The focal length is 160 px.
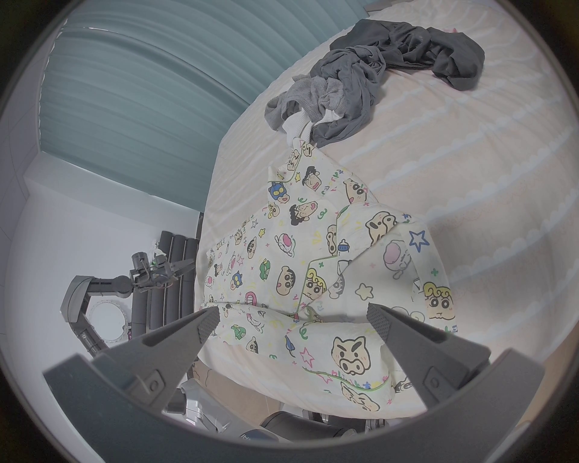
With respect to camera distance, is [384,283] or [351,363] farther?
[384,283]

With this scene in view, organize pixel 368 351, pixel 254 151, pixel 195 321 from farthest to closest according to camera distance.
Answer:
pixel 254 151 > pixel 368 351 > pixel 195 321

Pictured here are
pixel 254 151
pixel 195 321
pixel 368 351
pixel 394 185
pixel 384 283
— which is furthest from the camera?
pixel 254 151

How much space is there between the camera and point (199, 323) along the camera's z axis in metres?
0.066

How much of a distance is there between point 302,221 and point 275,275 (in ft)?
0.370

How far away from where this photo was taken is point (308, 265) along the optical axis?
238 mm

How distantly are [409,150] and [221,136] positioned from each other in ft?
5.364

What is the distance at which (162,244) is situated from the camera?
163.2cm

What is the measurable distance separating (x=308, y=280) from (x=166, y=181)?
7.193 feet

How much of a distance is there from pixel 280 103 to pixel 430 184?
418 mm

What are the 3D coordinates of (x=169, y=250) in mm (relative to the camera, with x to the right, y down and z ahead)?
(-1512, 243, 1679)

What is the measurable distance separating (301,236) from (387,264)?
0.151 meters

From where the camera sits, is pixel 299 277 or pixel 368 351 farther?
pixel 299 277

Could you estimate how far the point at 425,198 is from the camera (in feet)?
0.526

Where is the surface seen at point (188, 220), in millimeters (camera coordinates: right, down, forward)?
(-1481, -160, 2051)

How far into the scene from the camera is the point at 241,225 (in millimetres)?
442

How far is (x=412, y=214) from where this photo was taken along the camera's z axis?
169 mm

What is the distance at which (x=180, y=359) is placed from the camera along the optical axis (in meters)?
0.047

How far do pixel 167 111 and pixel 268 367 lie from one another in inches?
71.76

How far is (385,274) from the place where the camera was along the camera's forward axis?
17.3cm

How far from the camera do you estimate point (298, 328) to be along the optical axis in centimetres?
19.5

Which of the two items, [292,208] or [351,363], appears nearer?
[351,363]

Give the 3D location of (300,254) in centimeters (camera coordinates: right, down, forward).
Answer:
(1.9, 4.1, 27.3)
